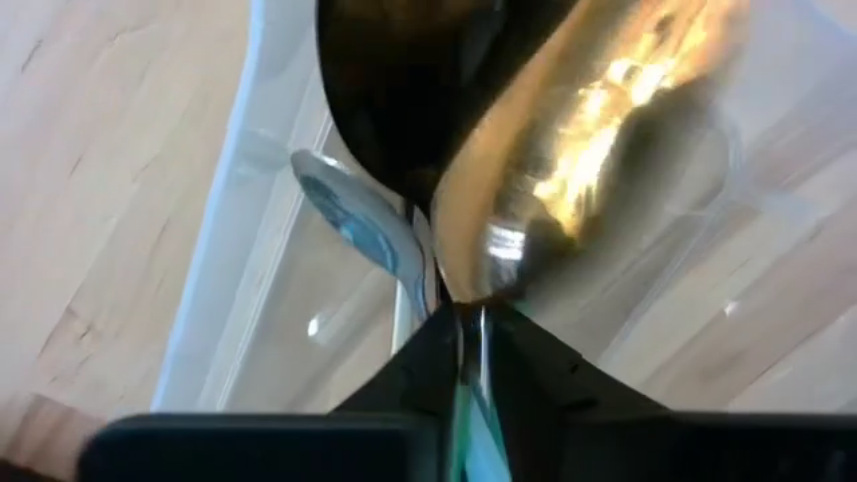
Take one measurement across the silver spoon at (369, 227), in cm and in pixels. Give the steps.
Physical span ≈ 1.6 cm
Edges: (352, 243), (393, 206)
Span in pixels = √((393 − 352)² + (243 − 206)²) = 55 px
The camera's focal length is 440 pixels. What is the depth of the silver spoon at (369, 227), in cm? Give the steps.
Depth = focal length × physical span ÷ span in pixels = 440 × 1.6 ÷ 55 = 12.8 cm
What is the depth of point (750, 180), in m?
0.133
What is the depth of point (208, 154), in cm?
11.4
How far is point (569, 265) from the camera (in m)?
0.138
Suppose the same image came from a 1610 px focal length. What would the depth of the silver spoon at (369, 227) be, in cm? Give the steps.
Depth = focal length × physical span ÷ span in pixels = 1610 × 1.6 ÷ 55 = 46.8 cm
